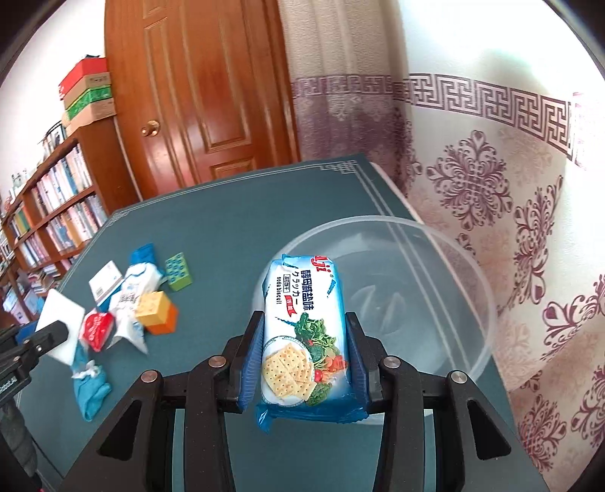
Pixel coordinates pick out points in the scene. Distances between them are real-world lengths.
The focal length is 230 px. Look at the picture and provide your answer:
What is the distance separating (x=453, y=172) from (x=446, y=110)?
0.285 ft

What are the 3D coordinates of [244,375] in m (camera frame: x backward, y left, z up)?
(-0.075, 0.022, -0.044)

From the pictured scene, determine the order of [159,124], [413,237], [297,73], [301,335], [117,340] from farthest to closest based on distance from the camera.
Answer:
[159,124]
[297,73]
[413,237]
[117,340]
[301,335]

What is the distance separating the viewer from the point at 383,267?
0.254 meters

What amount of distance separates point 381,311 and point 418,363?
64mm

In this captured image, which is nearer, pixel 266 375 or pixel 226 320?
pixel 266 375

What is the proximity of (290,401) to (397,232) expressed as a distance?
264 millimetres

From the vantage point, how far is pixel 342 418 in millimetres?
92

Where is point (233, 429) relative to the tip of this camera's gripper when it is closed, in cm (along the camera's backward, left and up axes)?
(-1.6, 5.9, -10.5)

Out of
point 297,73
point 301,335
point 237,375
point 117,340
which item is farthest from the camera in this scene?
point 297,73

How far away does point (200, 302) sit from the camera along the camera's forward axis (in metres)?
0.256

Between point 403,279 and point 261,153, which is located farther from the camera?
point 261,153

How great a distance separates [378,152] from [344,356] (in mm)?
529

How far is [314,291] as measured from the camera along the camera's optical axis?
0.117m

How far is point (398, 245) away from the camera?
27.9 cm

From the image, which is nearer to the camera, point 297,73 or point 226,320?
point 226,320

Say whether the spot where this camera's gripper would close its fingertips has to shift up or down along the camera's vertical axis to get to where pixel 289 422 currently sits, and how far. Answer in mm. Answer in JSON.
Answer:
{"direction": "down", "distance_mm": 94}

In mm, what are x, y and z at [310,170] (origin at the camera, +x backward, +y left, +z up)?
(-497, -16, 193)

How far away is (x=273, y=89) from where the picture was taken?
695 millimetres

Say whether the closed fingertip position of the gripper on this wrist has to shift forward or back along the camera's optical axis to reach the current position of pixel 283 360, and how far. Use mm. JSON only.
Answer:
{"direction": "back", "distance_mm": 35}

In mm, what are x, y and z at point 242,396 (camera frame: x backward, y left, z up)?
(-69, 22, -49)

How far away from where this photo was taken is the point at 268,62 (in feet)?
2.047

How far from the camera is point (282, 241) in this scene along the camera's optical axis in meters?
0.319

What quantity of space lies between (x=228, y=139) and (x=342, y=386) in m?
0.937

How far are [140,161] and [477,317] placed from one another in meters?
1.200

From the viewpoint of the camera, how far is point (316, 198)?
39.5cm

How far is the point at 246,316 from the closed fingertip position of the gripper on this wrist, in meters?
0.124
